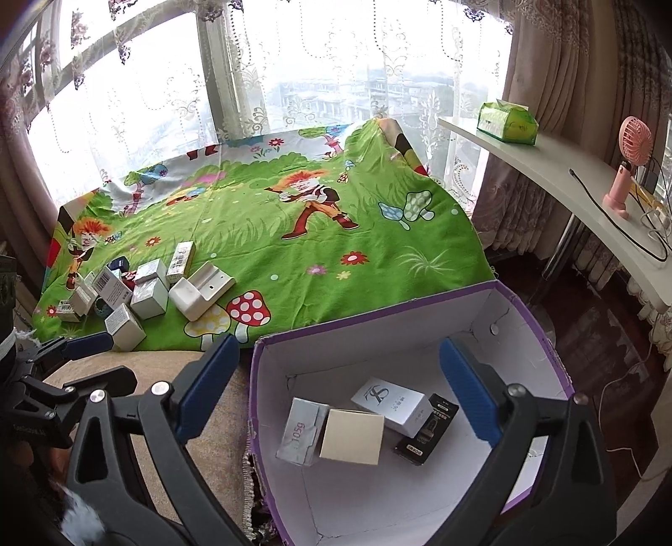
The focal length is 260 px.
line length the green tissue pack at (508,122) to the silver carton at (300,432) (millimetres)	642
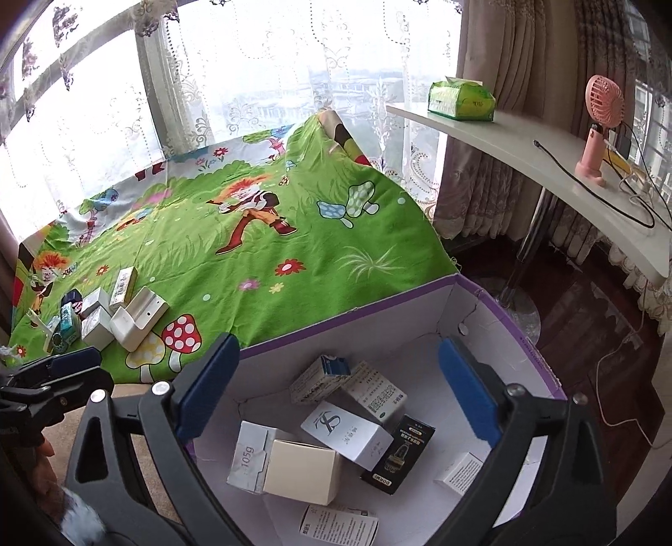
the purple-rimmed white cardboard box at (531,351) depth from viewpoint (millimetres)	180
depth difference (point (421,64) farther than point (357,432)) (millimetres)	393
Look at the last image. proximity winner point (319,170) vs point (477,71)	point (319,170)
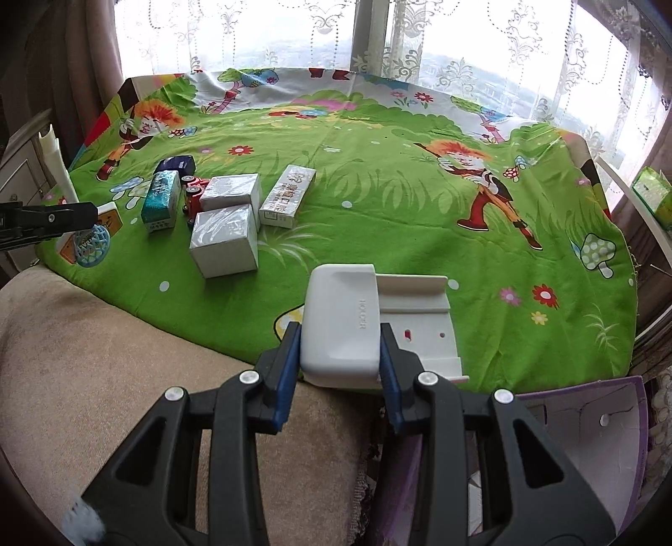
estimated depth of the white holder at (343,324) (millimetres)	110
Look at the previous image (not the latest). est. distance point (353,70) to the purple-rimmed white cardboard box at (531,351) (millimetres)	750
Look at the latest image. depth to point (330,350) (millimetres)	101
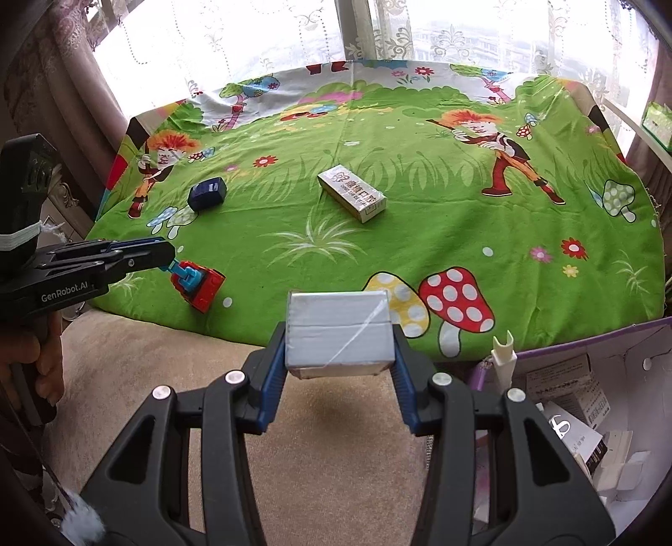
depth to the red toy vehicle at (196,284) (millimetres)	183
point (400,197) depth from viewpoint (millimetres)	250
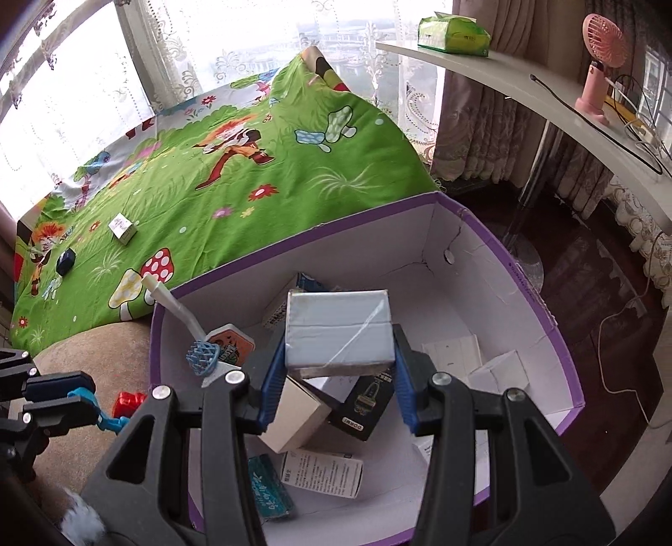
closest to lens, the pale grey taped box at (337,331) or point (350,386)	pale grey taped box at (337,331)
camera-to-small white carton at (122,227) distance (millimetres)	271
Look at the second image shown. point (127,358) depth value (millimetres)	208
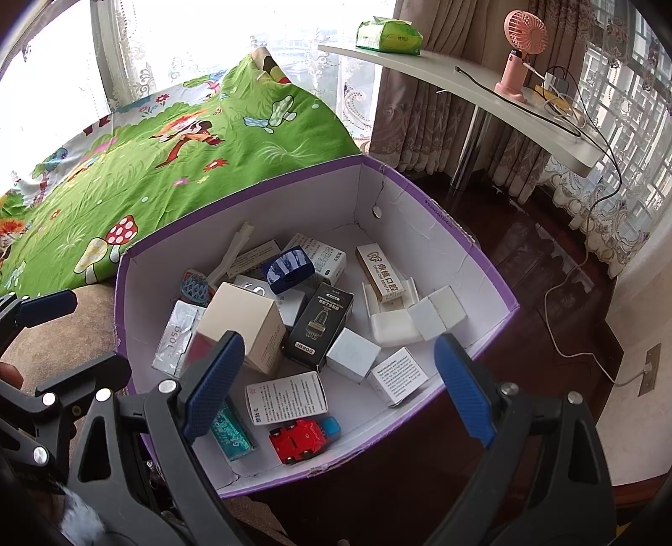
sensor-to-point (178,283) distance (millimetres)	267
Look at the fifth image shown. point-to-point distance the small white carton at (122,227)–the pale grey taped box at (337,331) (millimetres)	360
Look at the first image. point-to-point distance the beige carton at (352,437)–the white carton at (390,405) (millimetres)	68
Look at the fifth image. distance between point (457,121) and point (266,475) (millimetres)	1035
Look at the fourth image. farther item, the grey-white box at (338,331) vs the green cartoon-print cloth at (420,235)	green cartoon-print cloth
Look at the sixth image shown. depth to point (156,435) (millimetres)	44
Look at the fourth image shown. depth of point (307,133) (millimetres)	382
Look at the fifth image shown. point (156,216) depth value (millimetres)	295
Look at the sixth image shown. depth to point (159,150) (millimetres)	340
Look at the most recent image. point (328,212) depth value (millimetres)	336
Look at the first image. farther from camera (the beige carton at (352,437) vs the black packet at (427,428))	black packet
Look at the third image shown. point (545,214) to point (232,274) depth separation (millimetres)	69
